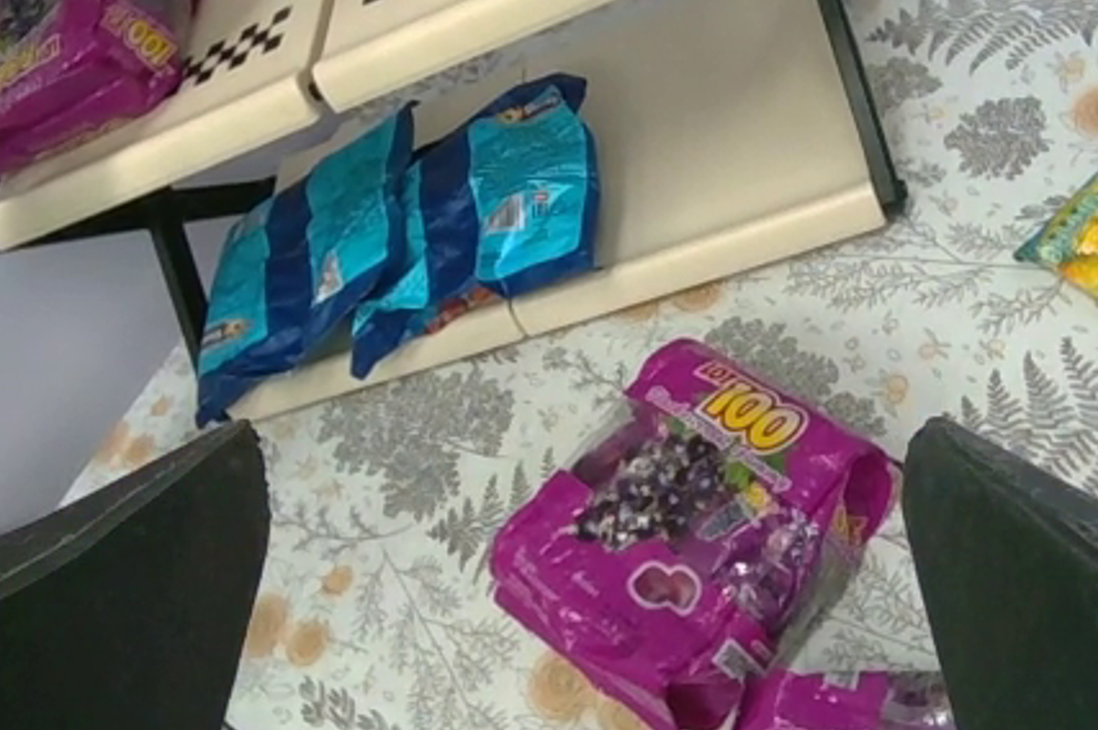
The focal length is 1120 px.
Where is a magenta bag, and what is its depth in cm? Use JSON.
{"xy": [672, 556], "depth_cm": 50.9}
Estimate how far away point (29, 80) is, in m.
0.58
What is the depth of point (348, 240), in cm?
71.4
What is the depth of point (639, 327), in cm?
67.3
